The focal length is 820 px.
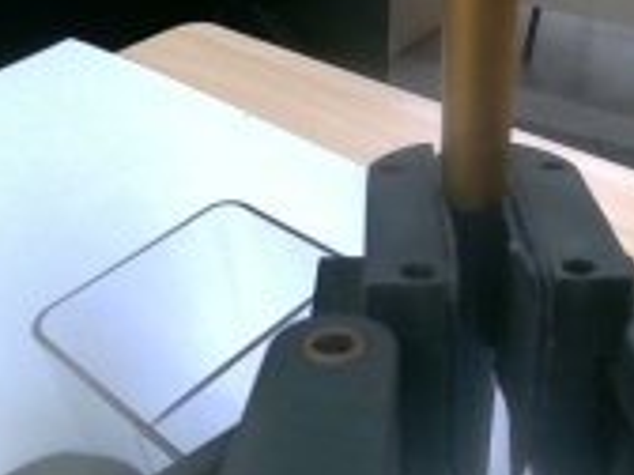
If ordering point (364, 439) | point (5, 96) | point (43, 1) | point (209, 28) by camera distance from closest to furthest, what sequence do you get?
1. point (364, 439)
2. point (5, 96)
3. point (209, 28)
4. point (43, 1)

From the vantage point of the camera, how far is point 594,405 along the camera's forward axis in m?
0.08

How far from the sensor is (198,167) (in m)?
0.42

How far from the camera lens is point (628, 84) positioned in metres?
1.75

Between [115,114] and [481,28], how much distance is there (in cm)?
42.0

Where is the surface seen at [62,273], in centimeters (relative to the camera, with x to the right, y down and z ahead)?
(-10.9, 1.5, 36.9)

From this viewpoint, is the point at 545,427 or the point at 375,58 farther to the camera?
the point at 375,58

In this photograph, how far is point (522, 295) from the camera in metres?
0.08

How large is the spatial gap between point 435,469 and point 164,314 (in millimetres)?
120

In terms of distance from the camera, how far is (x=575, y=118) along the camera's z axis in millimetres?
1677

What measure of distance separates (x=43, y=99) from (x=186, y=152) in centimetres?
12.4

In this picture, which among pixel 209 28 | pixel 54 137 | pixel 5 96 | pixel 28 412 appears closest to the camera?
pixel 28 412

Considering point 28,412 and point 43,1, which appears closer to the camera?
point 28,412

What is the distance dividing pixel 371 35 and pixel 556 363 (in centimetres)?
136.6

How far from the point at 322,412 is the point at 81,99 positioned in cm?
46.8

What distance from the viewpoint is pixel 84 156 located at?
44.5 centimetres

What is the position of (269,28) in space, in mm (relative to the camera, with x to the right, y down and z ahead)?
(-88, -402, 1558)

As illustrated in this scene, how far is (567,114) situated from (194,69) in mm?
1300

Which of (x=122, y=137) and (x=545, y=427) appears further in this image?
(x=122, y=137)

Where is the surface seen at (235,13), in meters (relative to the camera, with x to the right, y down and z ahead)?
(-0.155, -0.436, 1.578)

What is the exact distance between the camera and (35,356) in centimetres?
33.0

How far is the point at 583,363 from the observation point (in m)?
0.08

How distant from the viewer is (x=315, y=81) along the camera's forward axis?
532mm
